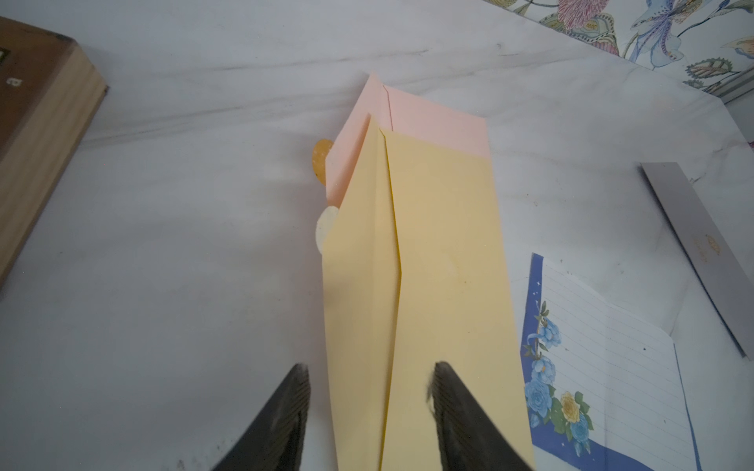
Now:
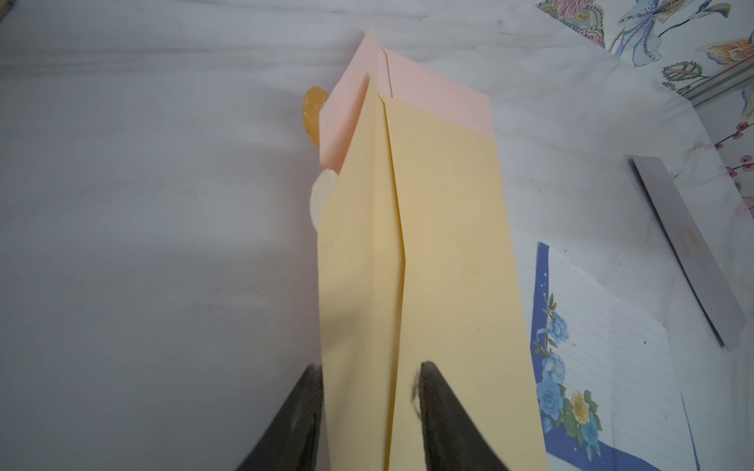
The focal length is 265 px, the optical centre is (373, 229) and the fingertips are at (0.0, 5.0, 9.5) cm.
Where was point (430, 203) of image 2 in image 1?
[426, 222]
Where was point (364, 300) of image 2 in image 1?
[363, 310]
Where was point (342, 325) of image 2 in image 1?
[342, 331]
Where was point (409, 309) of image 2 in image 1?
[405, 316]
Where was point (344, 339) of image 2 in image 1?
[344, 344]
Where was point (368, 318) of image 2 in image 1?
[367, 326]
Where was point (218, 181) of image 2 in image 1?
[248, 214]
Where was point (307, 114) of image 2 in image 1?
[315, 161]
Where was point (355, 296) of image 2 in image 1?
[356, 305]
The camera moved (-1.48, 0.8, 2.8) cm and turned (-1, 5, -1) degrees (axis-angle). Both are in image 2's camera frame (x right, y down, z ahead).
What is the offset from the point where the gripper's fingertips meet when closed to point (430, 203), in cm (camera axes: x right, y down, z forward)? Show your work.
In image 1: (426, 222)
Lens distortion: small
With the camera's turn undone = (426, 222) rotated by (1, -5, 1) degrees = (402, 218)
Disparity in x = 402 − 430 = -28 px
Pixels from centre = 402 − 373 = 29 px
Depth = (focal length × move right − pixels from centre × move ahead) ÷ disparity = (265 × (-1.48) − 29 × 2.8) ÷ (-28) = (-392.2 − 81.2) ÷ (-28) = -473.4 ÷ (-28) = 16.9 cm
Right of the camera ≈ 3.6 cm
Down from the camera ≈ -1.5 cm
Offset = (right, down, depth) − fingertips = (3.6, -1.5, 16.9) − (0.0, 5.0, 9.5) = (3.6, -6.5, 7.4) cm
Is that point where the fingertips would close? no
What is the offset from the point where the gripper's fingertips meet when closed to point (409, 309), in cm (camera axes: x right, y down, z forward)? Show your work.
In image 1: (405, 316)
Lens distortion: small
With the camera's turn undone = (405, 316) rotated by (1, -5, 1) degrees = (380, 311)
Disparity in x = 380 − 409 = -29 px
Pixels from centre = 380 − 373 = 7 px
Depth = (focal length × move right − pixels from centre × move ahead) ÷ disparity = (265 × (-1.48) − 7 × 2.8) ÷ (-29) = (-392.2 − 19.6) ÷ (-29) = -411.8 ÷ (-29) = 14.2 cm
Right of the camera ≈ 1.9 cm
Down from the camera ≈ 4.0 cm
Offset = (right, down, depth) − fingertips = (1.9, 4.0, 14.2) − (0.0, 5.0, 9.5) = (1.9, -1.0, 4.7) cm
Is that point where the fingertips would close? no
